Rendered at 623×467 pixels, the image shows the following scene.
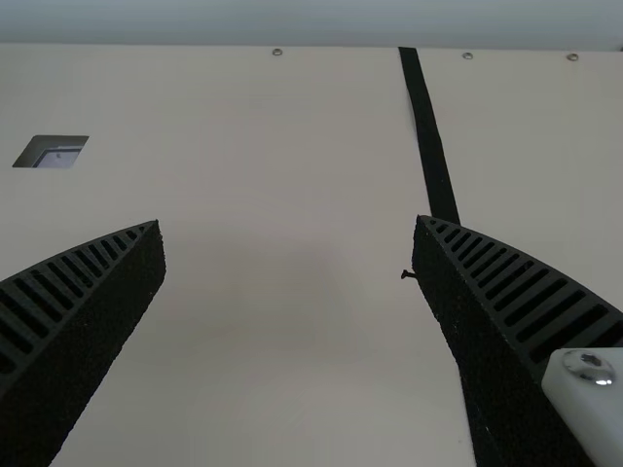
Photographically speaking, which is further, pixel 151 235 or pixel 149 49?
pixel 149 49

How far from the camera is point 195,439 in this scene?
238mm

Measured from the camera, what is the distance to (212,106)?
44.7 centimetres

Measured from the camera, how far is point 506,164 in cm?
38.4

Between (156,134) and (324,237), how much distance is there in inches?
9.07

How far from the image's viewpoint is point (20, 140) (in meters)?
0.416

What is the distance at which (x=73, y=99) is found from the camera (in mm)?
459

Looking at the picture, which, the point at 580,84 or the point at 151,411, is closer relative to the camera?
the point at 151,411

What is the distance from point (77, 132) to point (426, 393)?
437mm

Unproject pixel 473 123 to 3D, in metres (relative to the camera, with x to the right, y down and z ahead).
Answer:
(0.180, -0.123, 0.424)

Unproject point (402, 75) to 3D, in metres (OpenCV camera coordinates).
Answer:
(0.114, -0.200, 0.482)

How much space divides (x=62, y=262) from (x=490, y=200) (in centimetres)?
35.0

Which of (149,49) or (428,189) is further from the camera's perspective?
(149,49)

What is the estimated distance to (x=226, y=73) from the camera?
489 millimetres

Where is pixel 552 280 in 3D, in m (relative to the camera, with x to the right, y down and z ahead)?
(0.051, 0.010, 0.080)

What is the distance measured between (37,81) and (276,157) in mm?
348

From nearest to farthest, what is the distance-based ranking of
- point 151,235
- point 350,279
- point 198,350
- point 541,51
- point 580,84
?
point 151,235, point 198,350, point 350,279, point 580,84, point 541,51

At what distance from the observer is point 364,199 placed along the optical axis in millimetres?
357

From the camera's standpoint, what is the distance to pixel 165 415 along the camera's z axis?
0.247 meters

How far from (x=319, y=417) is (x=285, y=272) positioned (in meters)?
0.112

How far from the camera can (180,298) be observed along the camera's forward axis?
0.978ft

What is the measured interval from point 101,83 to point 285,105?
242mm

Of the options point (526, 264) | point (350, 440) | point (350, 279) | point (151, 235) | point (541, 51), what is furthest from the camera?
point (541, 51)
